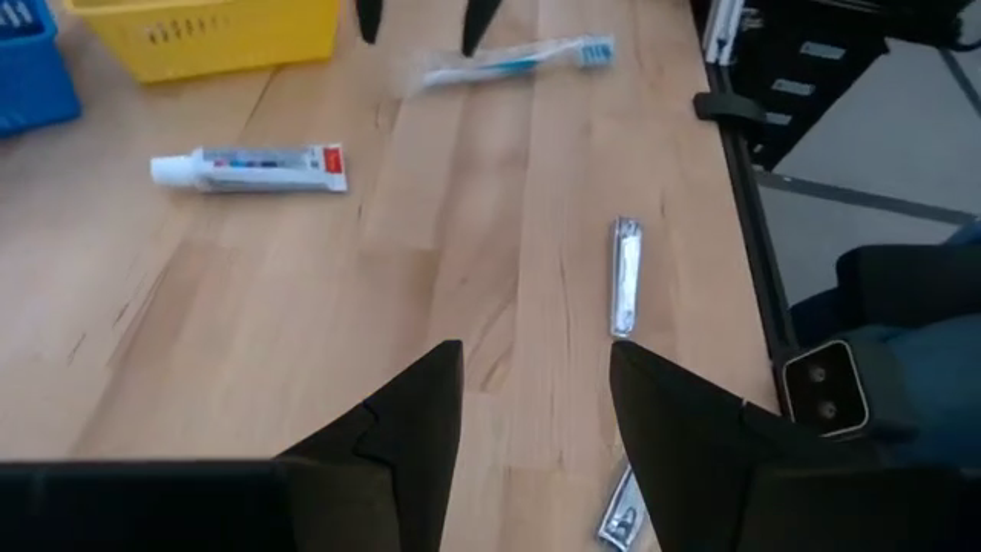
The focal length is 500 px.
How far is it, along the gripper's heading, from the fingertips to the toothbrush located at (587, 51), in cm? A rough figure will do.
about 33 cm
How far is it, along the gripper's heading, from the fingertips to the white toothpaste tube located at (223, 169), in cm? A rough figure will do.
about 18 cm
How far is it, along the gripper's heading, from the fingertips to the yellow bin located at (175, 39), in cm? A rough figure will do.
about 23 cm
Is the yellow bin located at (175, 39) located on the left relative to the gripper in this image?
yes
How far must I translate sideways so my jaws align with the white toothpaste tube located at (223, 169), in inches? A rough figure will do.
6 in to the left
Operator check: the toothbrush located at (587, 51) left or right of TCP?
right
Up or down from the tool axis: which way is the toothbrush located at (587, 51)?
up
